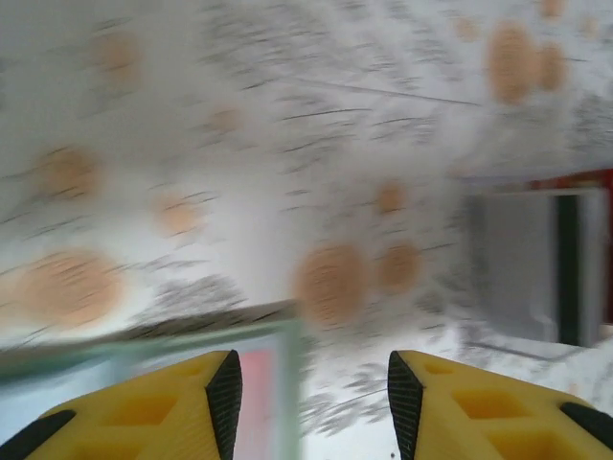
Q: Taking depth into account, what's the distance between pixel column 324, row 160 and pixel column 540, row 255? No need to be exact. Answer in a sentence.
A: That's roughly 134 millimetres.
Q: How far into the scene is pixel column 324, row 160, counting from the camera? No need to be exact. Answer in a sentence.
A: Pixel column 324, row 160 sits about 170 millimetres away.
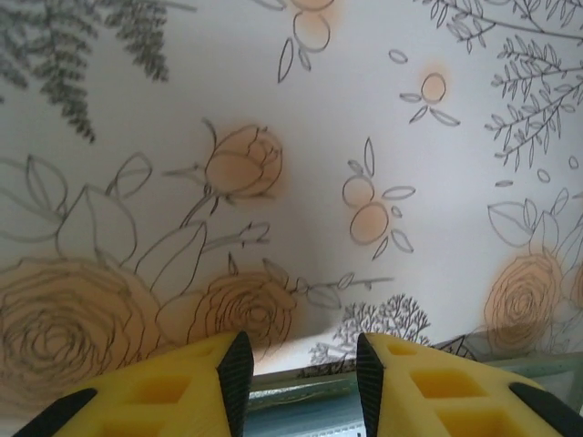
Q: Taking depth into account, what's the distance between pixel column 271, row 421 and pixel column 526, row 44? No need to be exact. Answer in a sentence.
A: That's roughly 137 millimetres.
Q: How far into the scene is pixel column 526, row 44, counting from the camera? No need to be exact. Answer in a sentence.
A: Pixel column 526, row 44 sits about 109 millimetres away.
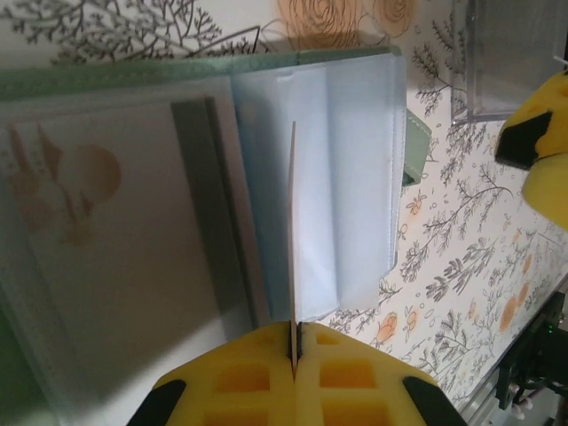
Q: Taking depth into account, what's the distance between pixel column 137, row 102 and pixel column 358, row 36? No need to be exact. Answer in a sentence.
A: That's roughly 89 millimetres.
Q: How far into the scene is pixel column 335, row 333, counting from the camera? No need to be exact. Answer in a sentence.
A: Pixel column 335, row 333 sits about 82 millimetres away.
